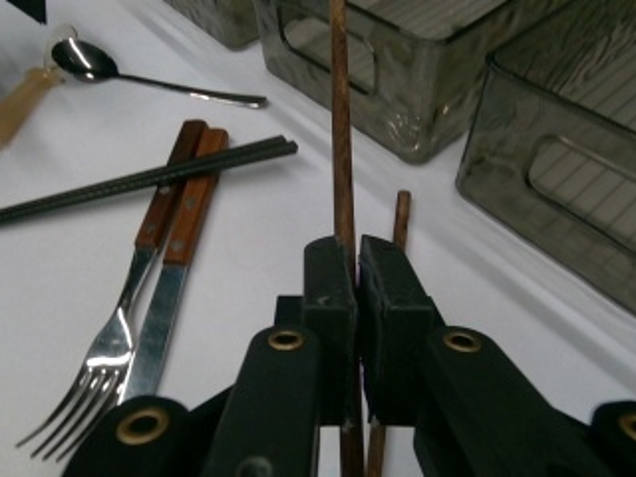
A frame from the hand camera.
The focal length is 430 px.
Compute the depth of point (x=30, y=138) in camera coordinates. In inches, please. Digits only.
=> 11.7
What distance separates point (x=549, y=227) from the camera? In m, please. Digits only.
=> 0.197
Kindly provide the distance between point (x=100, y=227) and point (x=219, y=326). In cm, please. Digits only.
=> 10.1
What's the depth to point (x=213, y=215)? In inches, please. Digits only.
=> 9.5
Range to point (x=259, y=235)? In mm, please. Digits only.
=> 231
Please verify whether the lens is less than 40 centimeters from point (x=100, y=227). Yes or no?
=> yes
